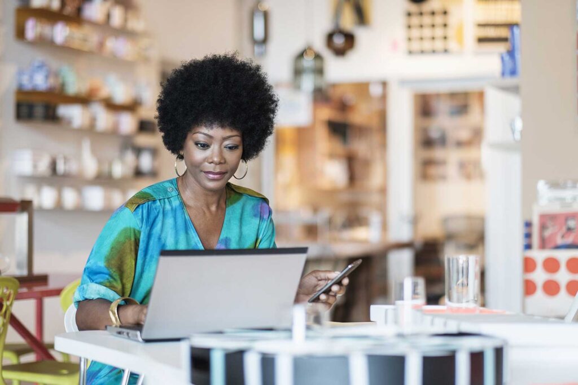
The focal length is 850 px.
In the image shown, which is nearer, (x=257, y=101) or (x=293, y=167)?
(x=257, y=101)

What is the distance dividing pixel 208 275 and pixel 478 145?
30.4ft

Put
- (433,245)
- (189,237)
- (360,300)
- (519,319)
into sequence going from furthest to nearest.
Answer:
1. (433,245)
2. (360,300)
3. (189,237)
4. (519,319)

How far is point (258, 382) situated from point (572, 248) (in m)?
2.65

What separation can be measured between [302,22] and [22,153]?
295 centimetres

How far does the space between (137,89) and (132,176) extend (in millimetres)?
637

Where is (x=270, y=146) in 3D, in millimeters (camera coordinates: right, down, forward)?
(-165, -399, 7406)

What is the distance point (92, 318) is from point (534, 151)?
250 centimetres

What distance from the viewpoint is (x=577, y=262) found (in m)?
3.53

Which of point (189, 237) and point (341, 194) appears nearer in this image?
point (189, 237)

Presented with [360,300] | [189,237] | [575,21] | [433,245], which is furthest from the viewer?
[433,245]

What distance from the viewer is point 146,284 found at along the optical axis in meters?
2.14

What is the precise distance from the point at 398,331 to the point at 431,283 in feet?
25.0

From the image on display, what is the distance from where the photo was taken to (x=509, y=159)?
5480mm

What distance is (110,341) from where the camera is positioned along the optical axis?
69.9 inches

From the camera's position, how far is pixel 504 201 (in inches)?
219

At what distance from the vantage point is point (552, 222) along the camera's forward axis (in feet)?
12.0

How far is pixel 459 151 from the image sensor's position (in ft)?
34.5

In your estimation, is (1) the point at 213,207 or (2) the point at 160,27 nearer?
(1) the point at 213,207

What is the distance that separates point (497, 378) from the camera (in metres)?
1.30

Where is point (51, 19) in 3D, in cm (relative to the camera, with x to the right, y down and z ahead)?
(-147, -107, 526)

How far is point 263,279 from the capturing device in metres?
1.66

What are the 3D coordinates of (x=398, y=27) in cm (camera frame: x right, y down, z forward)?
(89, -134, 691)
